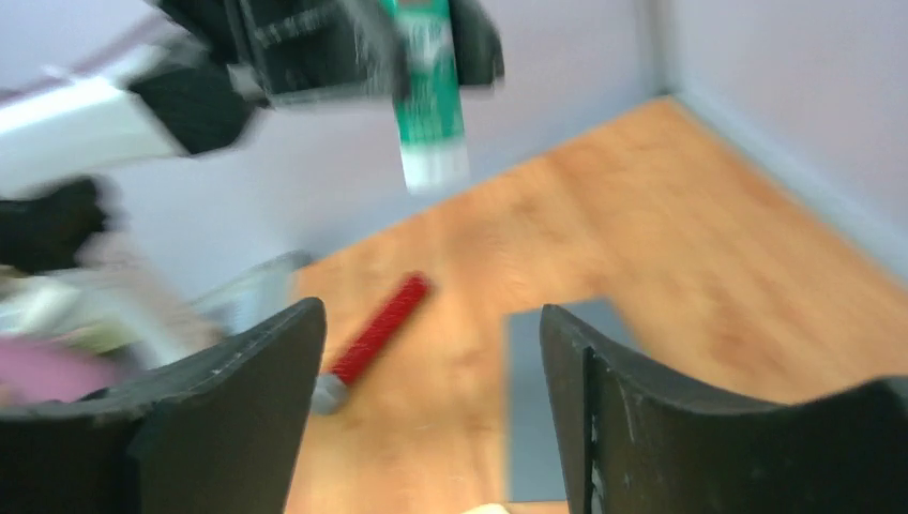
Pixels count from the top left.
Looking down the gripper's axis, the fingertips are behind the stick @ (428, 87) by 3.3 centimetres.
